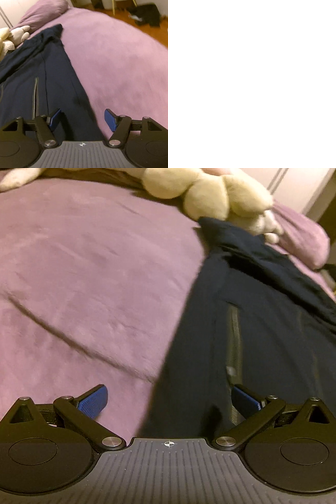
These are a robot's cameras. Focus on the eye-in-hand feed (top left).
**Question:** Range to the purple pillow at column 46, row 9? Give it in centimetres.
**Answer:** 68.4 centimetres

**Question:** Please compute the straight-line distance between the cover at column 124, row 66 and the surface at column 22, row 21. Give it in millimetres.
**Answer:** 972 millimetres

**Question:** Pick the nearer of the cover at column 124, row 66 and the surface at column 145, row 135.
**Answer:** the surface at column 145, row 135

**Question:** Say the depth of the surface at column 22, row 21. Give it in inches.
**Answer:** 29.0 inches

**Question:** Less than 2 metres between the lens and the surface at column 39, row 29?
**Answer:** yes

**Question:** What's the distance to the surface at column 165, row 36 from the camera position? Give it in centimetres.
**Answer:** 91.8 centimetres

